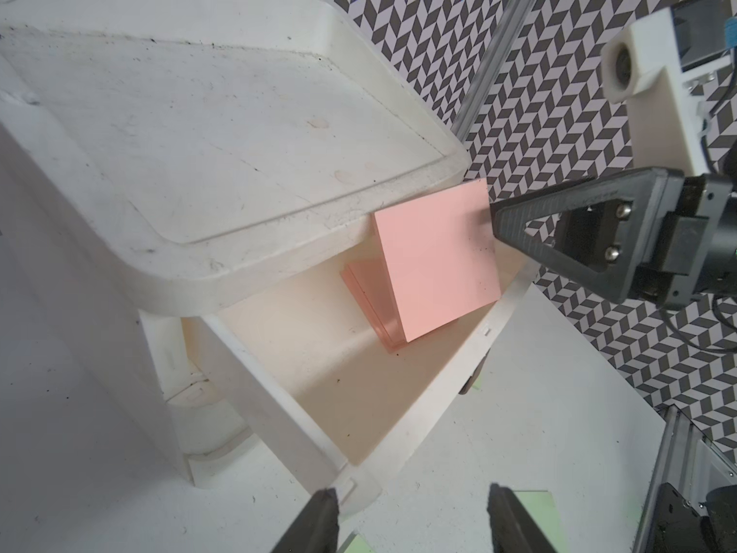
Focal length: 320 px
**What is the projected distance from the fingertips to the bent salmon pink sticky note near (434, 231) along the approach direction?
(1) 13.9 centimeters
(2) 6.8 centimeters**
1

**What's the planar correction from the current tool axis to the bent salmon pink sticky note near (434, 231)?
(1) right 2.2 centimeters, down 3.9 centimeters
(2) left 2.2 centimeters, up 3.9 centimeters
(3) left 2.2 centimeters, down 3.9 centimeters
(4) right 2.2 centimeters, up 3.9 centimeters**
4

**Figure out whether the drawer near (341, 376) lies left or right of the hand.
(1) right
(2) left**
2

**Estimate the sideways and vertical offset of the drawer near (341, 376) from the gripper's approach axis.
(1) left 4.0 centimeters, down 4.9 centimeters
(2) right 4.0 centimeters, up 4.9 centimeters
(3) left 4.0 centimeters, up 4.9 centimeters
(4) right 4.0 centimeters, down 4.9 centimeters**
1

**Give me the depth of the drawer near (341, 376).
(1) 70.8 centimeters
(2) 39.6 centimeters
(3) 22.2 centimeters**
3

